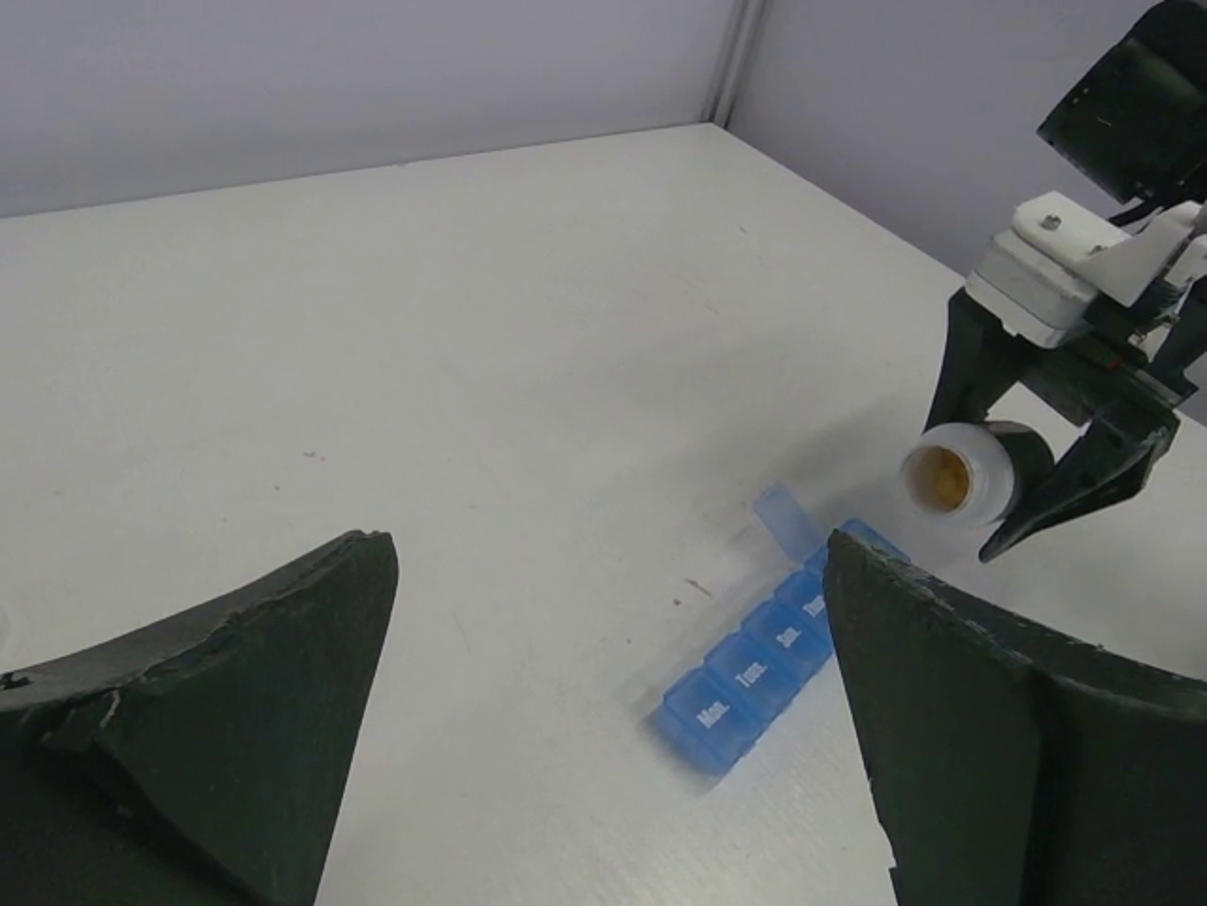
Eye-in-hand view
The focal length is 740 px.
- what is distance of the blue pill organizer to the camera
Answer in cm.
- about 30.6 centimetres
